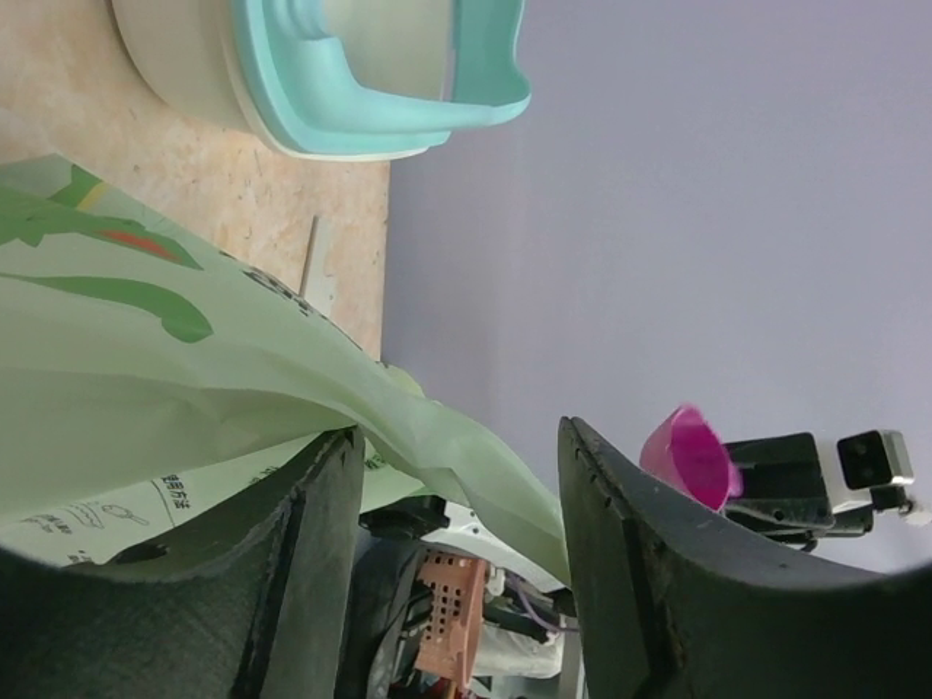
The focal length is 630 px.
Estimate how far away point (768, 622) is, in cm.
4.8
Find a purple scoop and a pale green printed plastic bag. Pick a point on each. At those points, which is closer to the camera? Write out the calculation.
Purple scoop: at (683, 457), depth ≈ 34.0 cm
Pale green printed plastic bag: at (74, 360), depth ≈ 15.8 cm
Depths: 15.8 < 34.0
Closer: pale green printed plastic bag
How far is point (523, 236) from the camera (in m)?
0.924
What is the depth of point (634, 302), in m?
0.920
